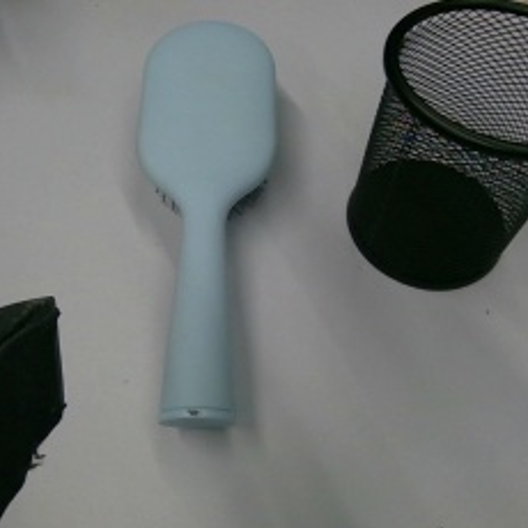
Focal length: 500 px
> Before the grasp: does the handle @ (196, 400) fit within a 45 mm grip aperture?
yes
